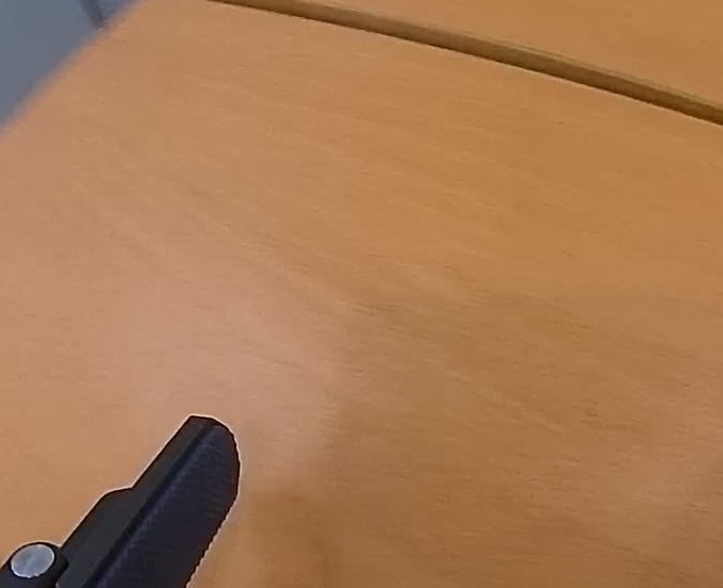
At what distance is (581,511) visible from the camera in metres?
0.105

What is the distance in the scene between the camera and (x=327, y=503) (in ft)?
0.389

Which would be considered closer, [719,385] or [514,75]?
[719,385]

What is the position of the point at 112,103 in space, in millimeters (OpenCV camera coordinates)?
(-83, -58, 197)

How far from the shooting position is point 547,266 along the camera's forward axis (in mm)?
130

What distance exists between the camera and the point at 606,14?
0.532 ft

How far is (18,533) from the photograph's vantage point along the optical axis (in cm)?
13.0

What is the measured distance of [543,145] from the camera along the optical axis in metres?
0.146

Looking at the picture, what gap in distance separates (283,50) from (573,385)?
13.2 centimetres

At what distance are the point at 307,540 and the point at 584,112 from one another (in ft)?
0.378

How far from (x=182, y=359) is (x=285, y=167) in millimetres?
54

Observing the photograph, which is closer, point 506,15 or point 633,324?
point 633,324

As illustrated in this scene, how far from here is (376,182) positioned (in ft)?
0.501

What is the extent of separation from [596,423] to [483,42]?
0.109 m

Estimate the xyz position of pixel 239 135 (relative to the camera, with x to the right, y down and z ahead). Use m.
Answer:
(-0.034, -0.042, 0.173)

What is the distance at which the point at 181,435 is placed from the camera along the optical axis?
113 millimetres

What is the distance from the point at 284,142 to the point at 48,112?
0.102 metres

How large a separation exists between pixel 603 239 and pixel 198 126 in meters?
0.115

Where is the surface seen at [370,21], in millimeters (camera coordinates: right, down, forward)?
(0, -81, 186)

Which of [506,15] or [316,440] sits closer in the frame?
[316,440]

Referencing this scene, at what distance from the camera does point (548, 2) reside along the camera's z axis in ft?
0.558
